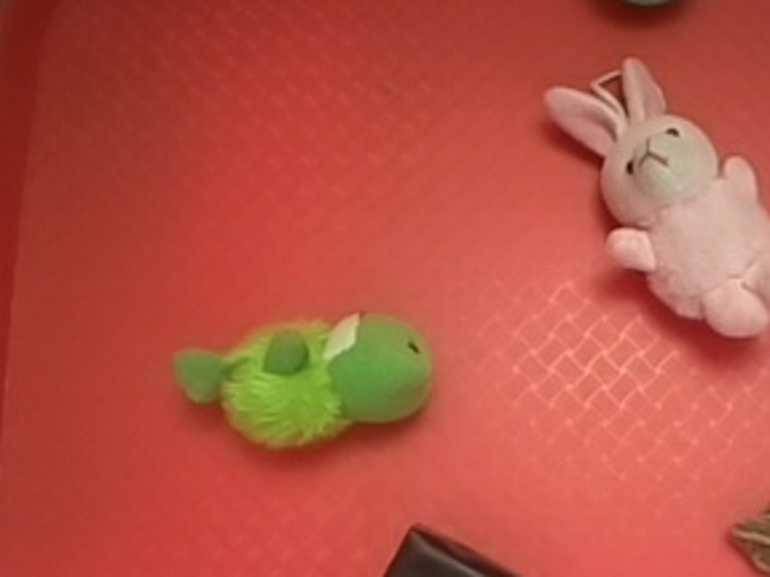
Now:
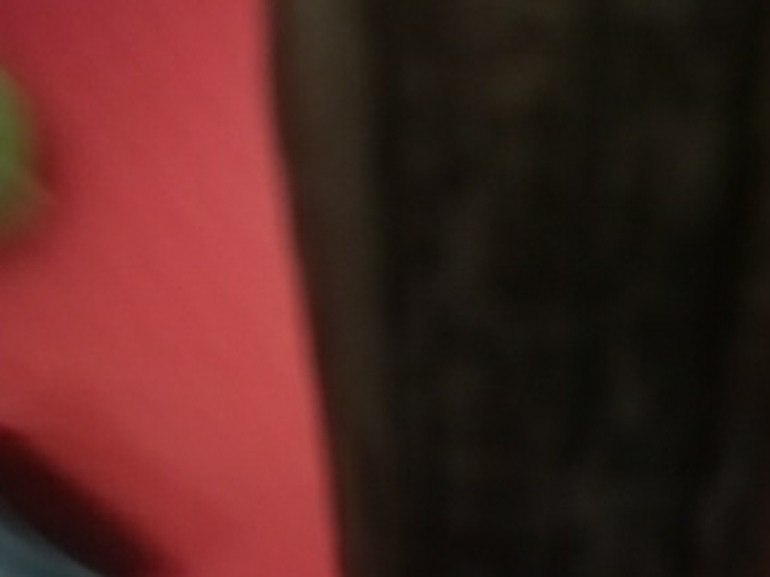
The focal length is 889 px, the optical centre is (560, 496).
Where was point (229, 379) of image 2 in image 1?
[545, 474]
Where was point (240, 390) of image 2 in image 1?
[552, 478]
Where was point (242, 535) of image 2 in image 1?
[571, 562]
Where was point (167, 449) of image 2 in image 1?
[518, 522]
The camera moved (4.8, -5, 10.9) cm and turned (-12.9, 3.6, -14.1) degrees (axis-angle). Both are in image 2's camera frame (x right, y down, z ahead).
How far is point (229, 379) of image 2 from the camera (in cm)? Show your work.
In image 1: (545, 474)
Lens distortion: small
Corrected for the turn = (545, 474) rotated by (12.9, -3.6, 14.1) degrees = (519, 261)
Parallax in x = 519 - 229 = 290 px
Pixels from centre = 519 - 560 = -41 px
Depth = (focal length * move right - pixels from centre * move ahead) / parallax = (889 * 4.8 - (-41) * 10.9) / 290 = (4267.2 - (-446.9)) / 290 = 4714.1 / 290 = 16.3 cm
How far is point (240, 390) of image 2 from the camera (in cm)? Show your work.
In image 1: (552, 478)
Lens distortion: small
Corrected for the turn = (552, 478) rotated by (12.9, -3.6, 14.1) degrees = (525, 267)
Parallax in x = 525 - 240 = 285 px
Pixels from centre = 525 - 560 = -35 px
Depth = (focal length * move right - pixels from centre * move ahead) / parallax = (889 * 4.8 - (-35) * 10.9) / 285 = (4267.2 - (-381.5)) / 285 = 4648.7 / 285 = 16.3 cm
